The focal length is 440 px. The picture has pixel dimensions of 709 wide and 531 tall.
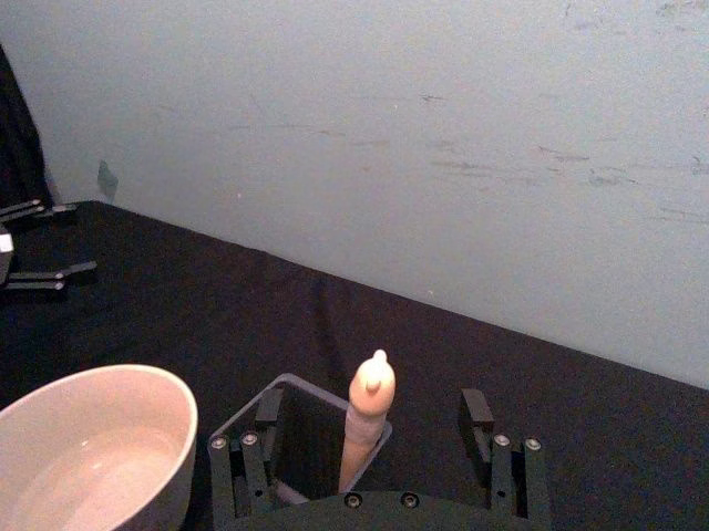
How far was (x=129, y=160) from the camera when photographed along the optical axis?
2.324ft

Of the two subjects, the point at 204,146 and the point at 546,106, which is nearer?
the point at 546,106

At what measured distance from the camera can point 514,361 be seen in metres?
0.40

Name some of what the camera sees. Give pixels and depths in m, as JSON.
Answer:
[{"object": "cup", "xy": [93, 454], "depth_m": 0.304}, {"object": "holder", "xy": [320, 394], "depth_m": 0.204}, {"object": "spoon handle", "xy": [368, 426], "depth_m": 0.166}]

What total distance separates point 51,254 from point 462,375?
59.0 cm

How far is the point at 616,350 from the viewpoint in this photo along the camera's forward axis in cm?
40.4

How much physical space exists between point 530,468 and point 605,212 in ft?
0.99

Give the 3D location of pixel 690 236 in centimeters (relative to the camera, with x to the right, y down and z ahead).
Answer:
(26.3, -2.3, 33.5)

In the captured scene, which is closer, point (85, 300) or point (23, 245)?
point (85, 300)

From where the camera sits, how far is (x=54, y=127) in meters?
0.79

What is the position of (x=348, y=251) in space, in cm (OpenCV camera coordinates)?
(-0.4, -1.7, 53.2)

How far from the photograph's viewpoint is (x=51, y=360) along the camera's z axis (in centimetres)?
42.6

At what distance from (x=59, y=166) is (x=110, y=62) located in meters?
0.33

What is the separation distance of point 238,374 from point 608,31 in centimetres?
40.5

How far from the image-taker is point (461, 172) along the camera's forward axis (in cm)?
41.4

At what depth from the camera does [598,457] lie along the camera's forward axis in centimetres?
32.1

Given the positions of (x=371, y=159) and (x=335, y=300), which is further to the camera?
(x=335, y=300)

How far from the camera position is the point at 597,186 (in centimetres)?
35.6
